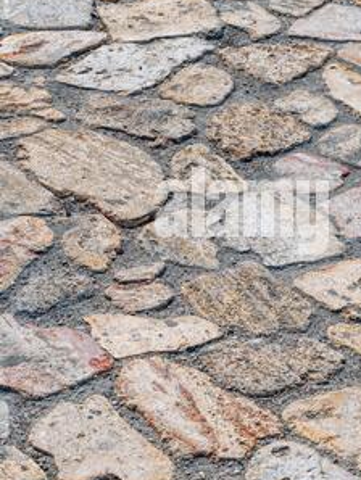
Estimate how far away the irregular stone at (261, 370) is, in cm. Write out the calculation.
Endpoints: (198, 365), (343, 358)
Real size: about 32.5 cm
Apparent size = sqrt((343 - 198)^2 + (365 - 358)^2) = 145 px
Focal length: about 1490 px
Depth = focal length * real size / apparent size = 1490 * 32.5 / 145 = 334.0 cm
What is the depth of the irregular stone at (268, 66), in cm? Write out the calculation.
Endpoints: (219, 53), (330, 53)
Real size: about 34.2 cm
Apparent size = 330 - 219 = 111 px
Depth = focal length * real size / apparent size = 1490 * 34.2 / 111 = 459.1 cm
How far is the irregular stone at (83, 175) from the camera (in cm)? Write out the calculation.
Endpoints: (23, 139), (161, 205)
Real size: about 41.2 cm
Apparent size = sqrt((161 - 23)^2 + (205 - 139)^2) = 153 px
Depth = focal length * real size / apparent size = 1490 * 41.2 / 153 = 401.2 cm
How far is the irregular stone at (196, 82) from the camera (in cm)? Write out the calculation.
Endpoints: (163, 82), (232, 91)
Real size: about 20.5 cm
Apparent size = sqrt((232 - 163)^2 + (91 - 82)^2) = 70 px
Depth = focal length * real size / apparent size = 1490 * 20.5 / 70 = 436.4 cm
